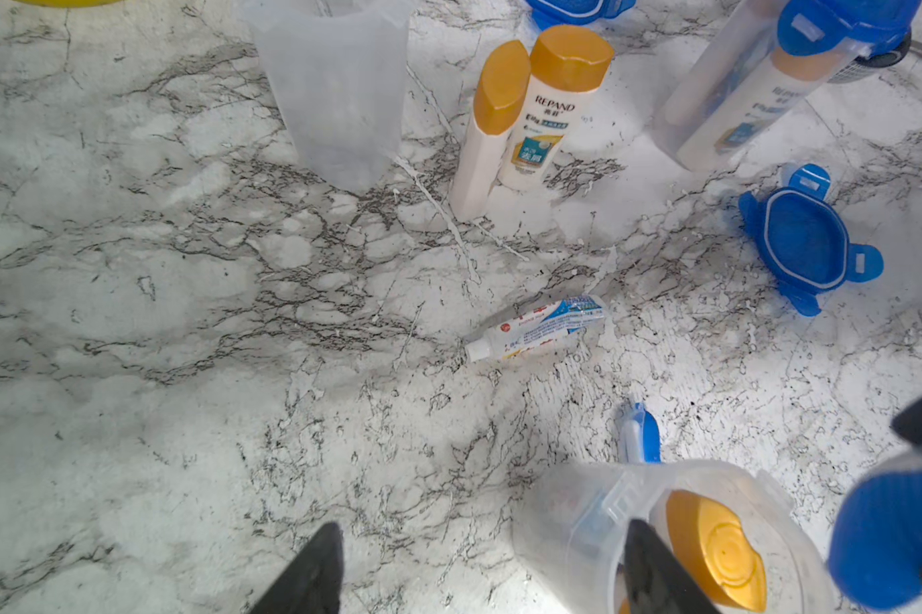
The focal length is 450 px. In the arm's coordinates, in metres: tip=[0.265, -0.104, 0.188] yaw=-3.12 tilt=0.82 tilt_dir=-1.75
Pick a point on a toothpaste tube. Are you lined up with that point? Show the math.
Toothpaste tube: at (539, 328)
Spot straight below the gripper: (413, 485)
Offset right in the picture ≈ 0.075 m
Offset up in the picture ≈ 0.086 m
Picture right, in the arm's axes = (cos(yaw), sin(yaw)) = (cos(-3.12), sin(-3.12)) = (-1.000, -0.022)
Picture up, in the arm's axes = (-sin(yaw), cos(yaw)) = (0.022, -1.000)
Move = offset right × picture right + offset up × picture up = 0.075 × (-1.000, -0.022) + 0.086 × (0.022, -1.000) = (-0.073, -0.088) m
New position = tip + move = (0.265, -0.104) + (-0.073, -0.088) = (0.192, -0.192) m
Distance to move = √((-0.073)² + (-0.088)²) = 0.114 m
Lined up (within 0.02 m)? 0.114 ≥ 0.02, so no
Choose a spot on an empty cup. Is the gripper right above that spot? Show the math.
Empty cup: at (328, 37)
Spot straight below the gripper: (413, 485)
Offset right in the picture ≈ -0.051 m
Offset up in the picture ≈ 0.168 m
Picture right, in the arm's axes = (cos(yaw), sin(yaw)) = (cos(-3.12), sin(-3.12)) = (-1.000, -0.022)
Picture up, in the arm's axes = (-sin(yaw), cos(yaw)) = (0.022, -1.000)
Move = offset right × picture right + offset up × picture up = -0.051 × (-1.000, -0.022) + 0.168 × (0.022, -1.000) = (0.055, -0.167) m
New position = tip + move = (0.265, -0.104) + (0.055, -0.167) = (0.320, -0.271) m
Distance to move = √(0.055² + (-0.167)²) = 0.176 m
Lined up (within 0.02 m)? 0.176 ≥ 0.02, so no
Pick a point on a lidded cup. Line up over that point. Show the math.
Lidded cup: at (794, 37)
Spot straight below the gripper: (413, 485)
Offset right in the picture ≈ 0.188 m
Offset up in the picture ≈ 0.217 m
Picture right, in the arm's axes = (cos(yaw), sin(yaw)) = (cos(-3.12), sin(-3.12)) = (-1.000, -0.022)
Picture up, in the arm's axes = (-sin(yaw), cos(yaw)) = (0.022, -1.000)
Move = offset right × picture right + offset up × picture up = 0.188 × (-1.000, -0.022) + 0.217 × (0.022, -1.000) = (-0.183, -0.221) m
New position = tip + move = (0.265, -0.104) + (-0.183, -0.221) = (0.082, -0.325) m
Distance to move = √((-0.183)² + (-0.221)²) = 0.287 m
Lined up to begin with (within 0.02 m)? 0.287 ≥ 0.02, so no
